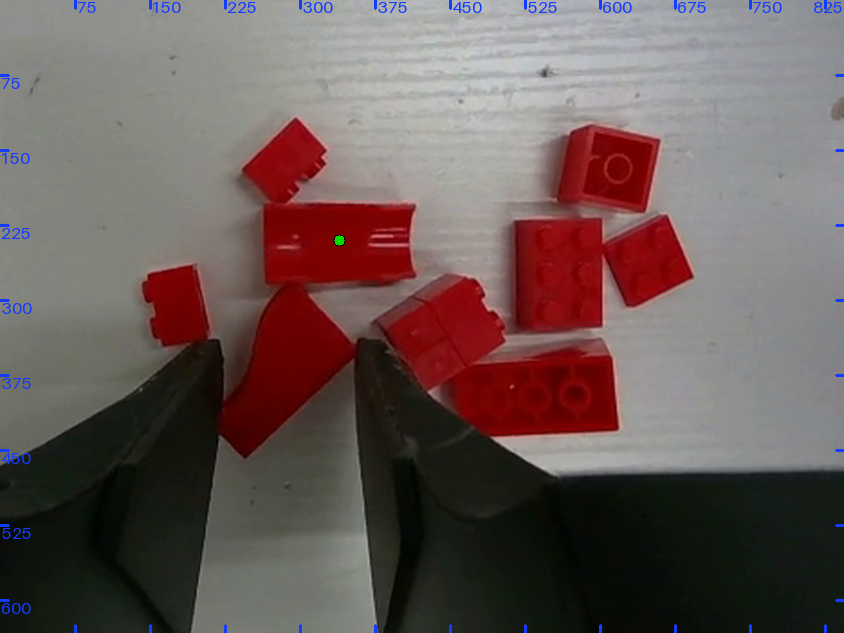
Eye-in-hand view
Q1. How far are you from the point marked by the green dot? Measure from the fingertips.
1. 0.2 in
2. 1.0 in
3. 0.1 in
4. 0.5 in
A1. 2

